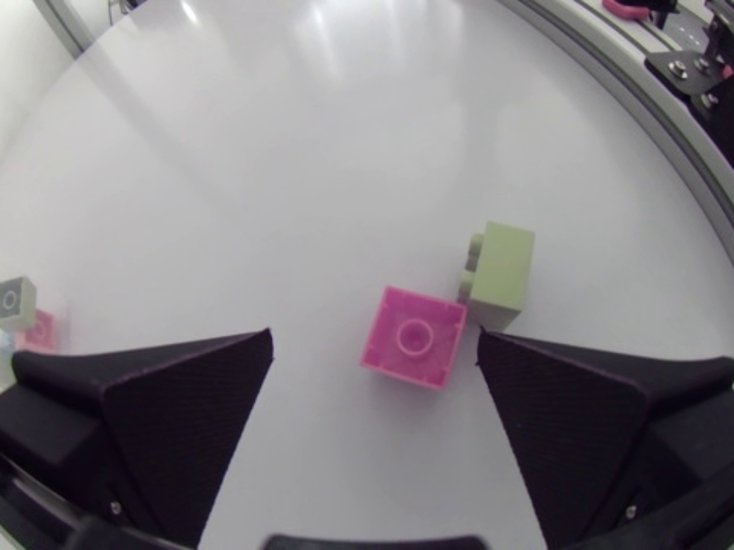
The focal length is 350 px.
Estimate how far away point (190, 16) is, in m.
0.356
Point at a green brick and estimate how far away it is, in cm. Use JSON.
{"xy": [499, 258], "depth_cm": 11.7}
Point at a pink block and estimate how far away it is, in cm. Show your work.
Location: (416, 327)
Opposite edges: (401, 377), (426, 295)
Span in pixels = sqrt((426 - 401)^2 + (377 - 295)^2) = 86 px
Physical span: about 3.1 cm
Depth = focal length * physical span / span in pixels = 350 * 3.1 / 86 = 12.6 cm
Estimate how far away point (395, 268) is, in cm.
15.5
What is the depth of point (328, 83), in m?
0.219
